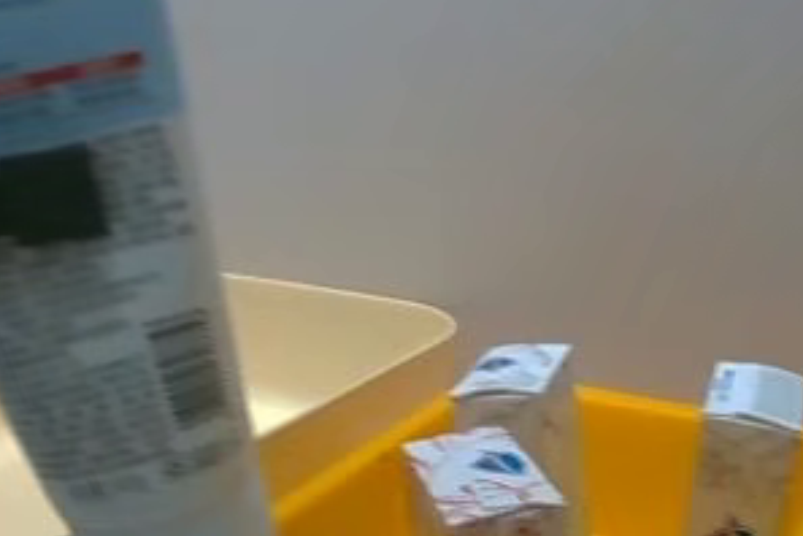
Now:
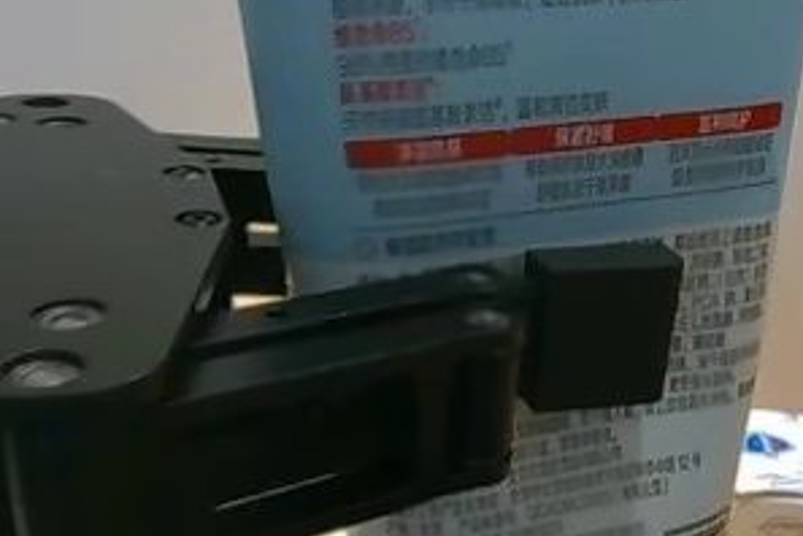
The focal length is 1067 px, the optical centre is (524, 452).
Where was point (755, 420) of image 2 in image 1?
[496, 350]
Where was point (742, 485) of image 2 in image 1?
[460, 391]
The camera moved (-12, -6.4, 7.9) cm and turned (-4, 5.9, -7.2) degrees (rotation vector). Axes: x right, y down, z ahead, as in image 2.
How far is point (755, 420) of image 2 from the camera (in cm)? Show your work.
In image 1: (496, 350)
Lens distortion: small
Corrected for the turn = (496, 350) rotated by (4, -5.9, 7.2) degrees = (403, 264)
Parallax in x = 403 − 755 = -352 px
Pixels from centre = 403 − 524 = -121 px
Depth = (focal length × move right − pixels from centre × move ahead) ÷ parallax = (1067 × (-12) − (-121) × 7.9) ÷ (-352) = (-12804 − (-955.9)) ÷ (-352) = -11848.1 ÷ (-352) = 33.7 cm
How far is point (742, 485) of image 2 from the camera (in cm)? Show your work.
In image 1: (460, 391)
Lens distortion: small
Corrected for the turn = (460, 391) rotated by (4, -5.9, 7.2) degrees = (361, 300)
Parallax in x = 361 − 742 = -381 px
Pixels from centre = 361 − 524 = -163 px
Depth = (focal length × move right − pixels from centre × move ahead) ÷ parallax = (1067 × (-12) − (-163) × 7.9) ÷ (-381) = (-12804 − (-1287.7)) ÷ (-381) = -11516.3 ÷ (-381) = 30.2 cm
